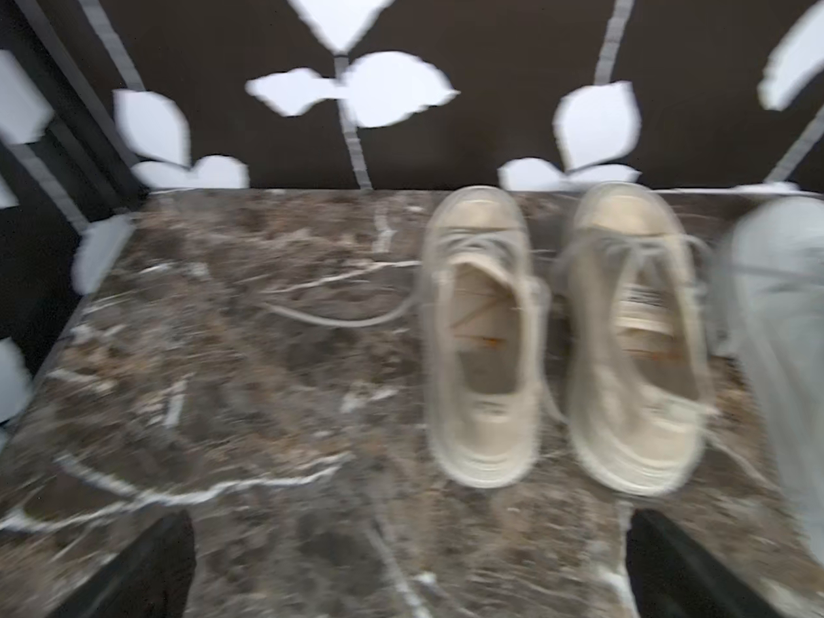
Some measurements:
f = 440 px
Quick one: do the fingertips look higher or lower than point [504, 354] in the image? lower
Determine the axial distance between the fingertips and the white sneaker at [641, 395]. 0.140 m
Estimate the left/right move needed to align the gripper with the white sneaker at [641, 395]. right by 0.141 m
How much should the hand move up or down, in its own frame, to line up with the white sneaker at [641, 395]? down by 0.084 m
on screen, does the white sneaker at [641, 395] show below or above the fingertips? above
